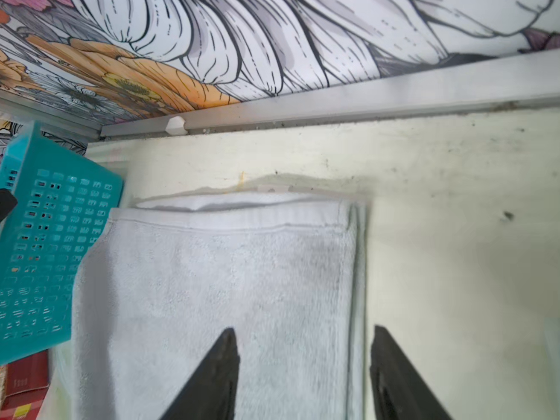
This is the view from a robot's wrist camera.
Operator: left or right for the blue basket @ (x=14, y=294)
Answer in a sentence.
Robot: That's left.
Operator: distance gripper fingertips→the cloth @ (x=193, y=266)? Tell me briefly.
Robot: 16.8 centimeters.
Operator: Please estimate how far the blue basket lies ahead of the gripper tips along its pointing axis. Tell me briefly.
Robot: 14.7 centimeters along the approach axis.
